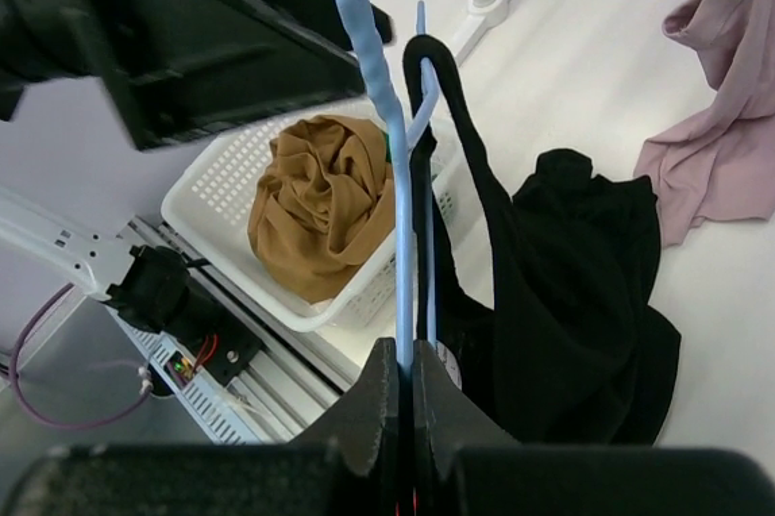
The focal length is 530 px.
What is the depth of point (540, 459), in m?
0.033
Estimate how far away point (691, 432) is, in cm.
42.4
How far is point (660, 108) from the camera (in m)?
0.586
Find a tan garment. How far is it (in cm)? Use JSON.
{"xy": [324, 201], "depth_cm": 55.7}
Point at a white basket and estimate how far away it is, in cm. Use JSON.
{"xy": [208, 205], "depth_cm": 70.8}
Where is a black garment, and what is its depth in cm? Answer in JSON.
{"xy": [598, 380], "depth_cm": 42.8}
